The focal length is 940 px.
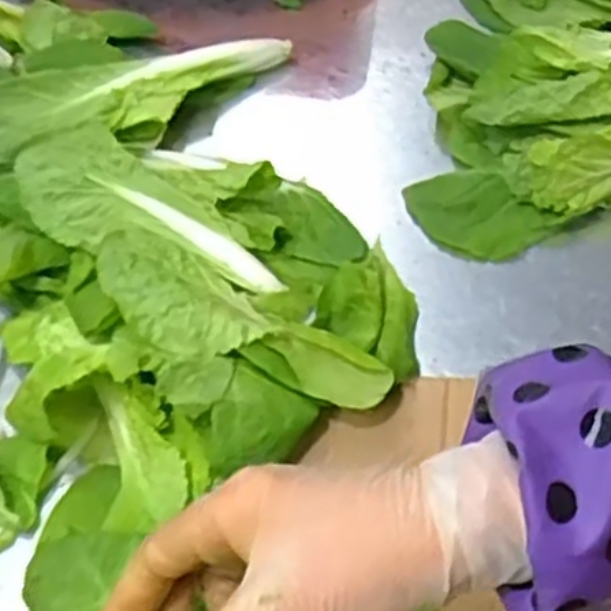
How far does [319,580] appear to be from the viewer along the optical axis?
0.32 m

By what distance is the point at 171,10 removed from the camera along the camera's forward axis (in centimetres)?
67.6

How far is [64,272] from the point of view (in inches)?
22.12

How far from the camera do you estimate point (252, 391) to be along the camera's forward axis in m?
0.48

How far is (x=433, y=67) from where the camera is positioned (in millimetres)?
601

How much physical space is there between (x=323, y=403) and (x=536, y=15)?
1.062 ft

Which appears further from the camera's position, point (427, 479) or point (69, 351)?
point (69, 351)

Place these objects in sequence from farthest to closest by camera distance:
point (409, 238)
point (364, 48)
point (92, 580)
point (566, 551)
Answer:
point (364, 48), point (409, 238), point (92, 580), point (566, 551)

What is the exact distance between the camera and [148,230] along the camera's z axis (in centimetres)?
53.7

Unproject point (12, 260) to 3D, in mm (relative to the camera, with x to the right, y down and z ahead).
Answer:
(-161, -27, 555)

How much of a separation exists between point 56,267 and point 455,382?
237mm

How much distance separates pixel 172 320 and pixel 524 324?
0.622 feet

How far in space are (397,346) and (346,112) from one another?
21.3 cm

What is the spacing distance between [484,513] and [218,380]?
0.649 ft

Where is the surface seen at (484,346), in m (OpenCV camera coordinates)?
(0.099, 0.023, 0.516)

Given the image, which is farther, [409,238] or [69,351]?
[409,238]

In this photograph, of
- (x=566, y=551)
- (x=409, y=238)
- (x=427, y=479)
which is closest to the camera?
(x=566, y=551)

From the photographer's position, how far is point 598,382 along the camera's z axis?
0.31 m

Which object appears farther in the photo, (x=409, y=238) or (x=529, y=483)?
(x=409, y=238)

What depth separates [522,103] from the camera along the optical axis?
538mm

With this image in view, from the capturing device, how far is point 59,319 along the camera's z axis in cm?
52.4

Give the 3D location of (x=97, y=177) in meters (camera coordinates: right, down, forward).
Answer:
(-0.116, -0.074, 0.550)

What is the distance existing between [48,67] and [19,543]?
288mm
